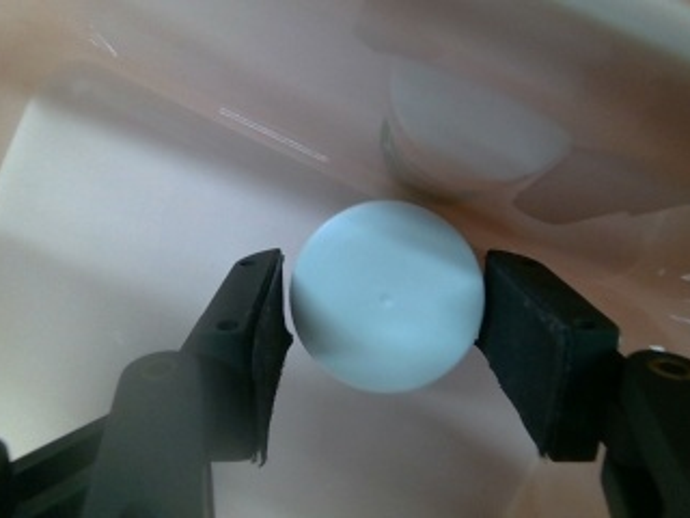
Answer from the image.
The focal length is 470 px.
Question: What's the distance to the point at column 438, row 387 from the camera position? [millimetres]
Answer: 152 millimetres.

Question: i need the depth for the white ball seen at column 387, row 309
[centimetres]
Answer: 8.0 centimetres.

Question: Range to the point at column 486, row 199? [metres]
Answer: 0.134 metres.

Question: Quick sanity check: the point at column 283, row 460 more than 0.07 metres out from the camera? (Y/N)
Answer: Y.

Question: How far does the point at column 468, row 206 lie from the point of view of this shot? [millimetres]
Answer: 135 millimetres.

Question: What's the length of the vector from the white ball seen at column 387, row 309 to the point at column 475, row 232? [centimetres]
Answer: 6.5 centimetres.

